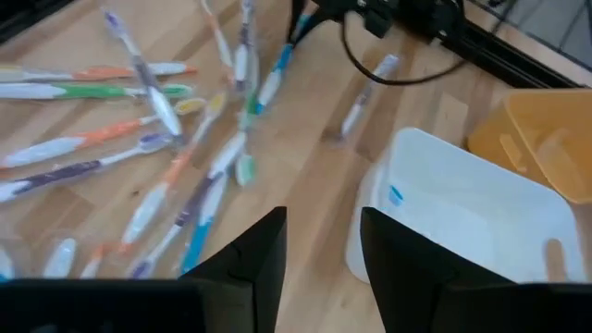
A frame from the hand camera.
Vertical offset of the green-bristled toothbrush seen at [65, 92] w.r.t. gripper axis, gripper frame. I need it in m.
Answer: up 0.024
Identify whether the white bin seen at [487, 213] is left or right of the gripper in the image.
Answer: right
Report the depth value at the green-bristled toothbrush seen at [65, 92]. I need it in m. Digits only.
Answer: 0.284
